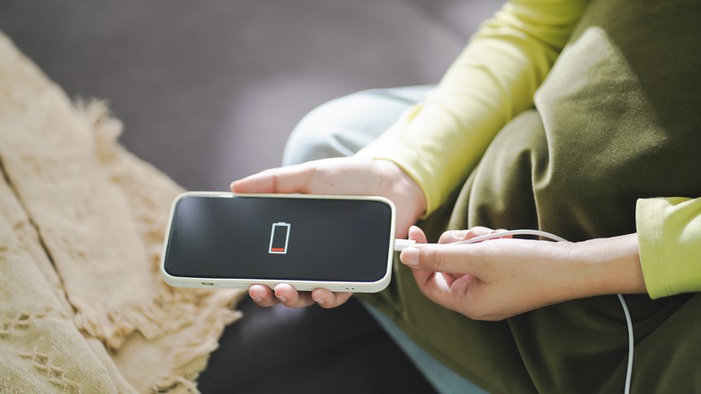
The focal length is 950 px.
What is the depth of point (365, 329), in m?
0.740
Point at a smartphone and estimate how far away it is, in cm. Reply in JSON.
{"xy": [279, 242], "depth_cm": 62.6}
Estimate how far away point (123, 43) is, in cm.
89.4
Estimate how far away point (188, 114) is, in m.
0.839
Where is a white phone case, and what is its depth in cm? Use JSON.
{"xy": [279, 249], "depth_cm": 62.3}
